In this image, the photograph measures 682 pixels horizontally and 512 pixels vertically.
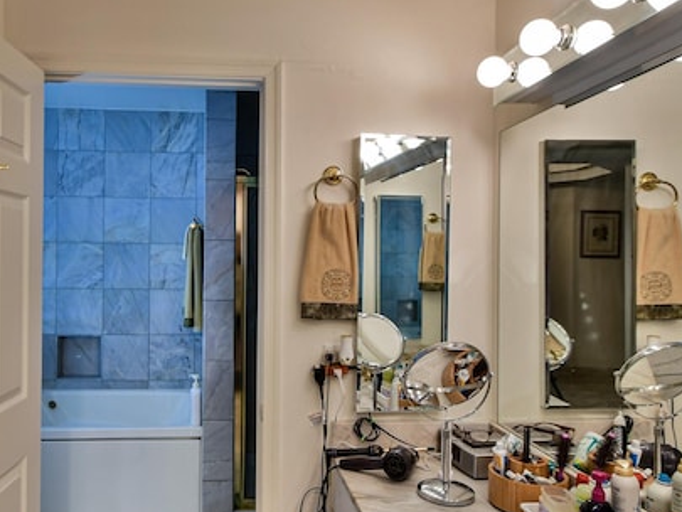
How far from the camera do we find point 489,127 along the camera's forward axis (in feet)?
6.57

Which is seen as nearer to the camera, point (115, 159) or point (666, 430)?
point (666, 430)

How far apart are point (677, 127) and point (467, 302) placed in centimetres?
89

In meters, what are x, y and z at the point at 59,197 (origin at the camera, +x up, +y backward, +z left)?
(0.39, -3.48, 1.89)

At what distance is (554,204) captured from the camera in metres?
1.72

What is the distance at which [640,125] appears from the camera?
1391mm

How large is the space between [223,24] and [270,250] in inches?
30.5

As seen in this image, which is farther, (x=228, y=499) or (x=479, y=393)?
(x=228, y=499)

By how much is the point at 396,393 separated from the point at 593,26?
1.22 m

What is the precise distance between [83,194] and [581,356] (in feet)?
10.3

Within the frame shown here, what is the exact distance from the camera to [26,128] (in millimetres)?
1556

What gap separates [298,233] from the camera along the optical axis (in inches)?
73.4

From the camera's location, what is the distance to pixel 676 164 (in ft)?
4.15

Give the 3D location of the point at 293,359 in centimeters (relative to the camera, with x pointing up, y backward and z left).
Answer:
(-36, -186, 17)

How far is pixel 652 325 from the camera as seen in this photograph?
1.32 metres

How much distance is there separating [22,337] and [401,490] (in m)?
1.21

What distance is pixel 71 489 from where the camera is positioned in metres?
2.65

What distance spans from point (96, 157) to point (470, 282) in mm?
2705

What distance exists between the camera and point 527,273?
6.04 feet

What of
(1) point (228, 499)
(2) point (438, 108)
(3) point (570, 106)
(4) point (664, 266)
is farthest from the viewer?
(1) point (228, 499)

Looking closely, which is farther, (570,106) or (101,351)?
(101,351)

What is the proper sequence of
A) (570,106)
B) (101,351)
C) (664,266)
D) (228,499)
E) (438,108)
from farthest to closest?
(101,351) → (228,499) → (438,108) → (570,106) → (664,266)

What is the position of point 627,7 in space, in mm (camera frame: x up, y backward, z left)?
(568, -1337, -647)
